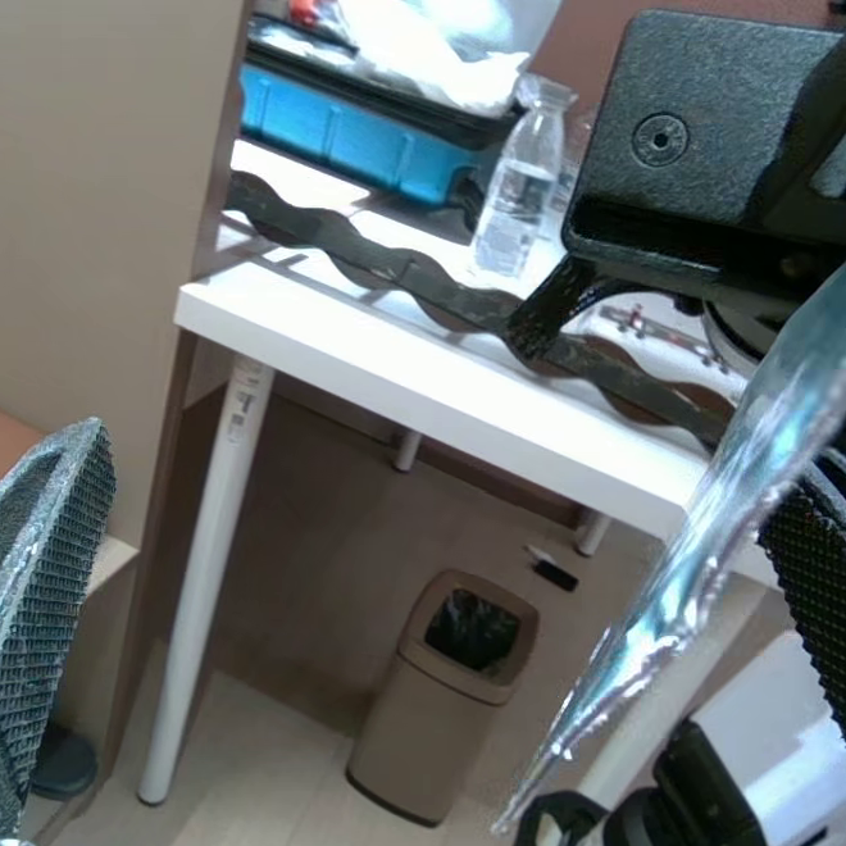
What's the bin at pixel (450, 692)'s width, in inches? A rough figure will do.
6 inches

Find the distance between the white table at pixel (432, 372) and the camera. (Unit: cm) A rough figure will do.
68 centimeters

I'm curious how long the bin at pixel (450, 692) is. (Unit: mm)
350 millimeters

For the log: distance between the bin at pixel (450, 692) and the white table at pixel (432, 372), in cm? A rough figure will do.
52 centimeters

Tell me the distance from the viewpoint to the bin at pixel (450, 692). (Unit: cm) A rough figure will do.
105 centimeters

